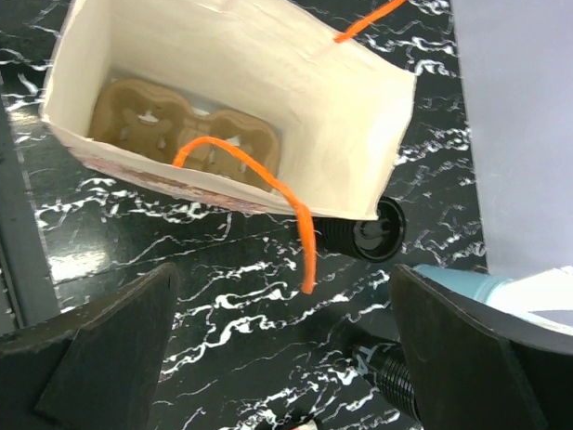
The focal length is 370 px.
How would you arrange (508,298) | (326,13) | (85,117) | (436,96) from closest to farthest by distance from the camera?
(85,117)
(508,298)
(326,13)
(436,96)

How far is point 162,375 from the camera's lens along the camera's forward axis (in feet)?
1.47

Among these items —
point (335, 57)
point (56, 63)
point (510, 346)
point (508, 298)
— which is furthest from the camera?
point (508, 298)

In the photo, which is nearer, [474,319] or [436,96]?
[474,319]

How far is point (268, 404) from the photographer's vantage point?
51.0 cm

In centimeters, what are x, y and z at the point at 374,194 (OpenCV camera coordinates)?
(6.4, -1.5, 26.5)

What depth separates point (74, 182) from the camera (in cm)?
40.9

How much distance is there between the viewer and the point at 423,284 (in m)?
0.11

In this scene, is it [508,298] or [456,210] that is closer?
[508,298]

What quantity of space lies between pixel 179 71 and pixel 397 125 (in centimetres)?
23.0

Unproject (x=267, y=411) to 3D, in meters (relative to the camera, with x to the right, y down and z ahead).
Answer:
(-0.026, 0.280, 0.509)

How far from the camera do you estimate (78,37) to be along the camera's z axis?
0.651ft

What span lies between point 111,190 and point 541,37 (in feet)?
2.12

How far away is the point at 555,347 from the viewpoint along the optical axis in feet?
0.20

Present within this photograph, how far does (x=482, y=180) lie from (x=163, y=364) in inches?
24.64

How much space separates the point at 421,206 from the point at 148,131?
453 millimetres

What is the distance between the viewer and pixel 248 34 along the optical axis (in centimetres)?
27.8

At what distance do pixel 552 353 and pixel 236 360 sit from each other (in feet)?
1.57

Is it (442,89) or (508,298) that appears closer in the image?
(508,298)

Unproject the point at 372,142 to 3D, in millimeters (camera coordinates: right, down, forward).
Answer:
(67, -56, 283)

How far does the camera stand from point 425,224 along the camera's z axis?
0.64 metres

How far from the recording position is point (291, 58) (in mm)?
292

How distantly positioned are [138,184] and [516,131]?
599 mm
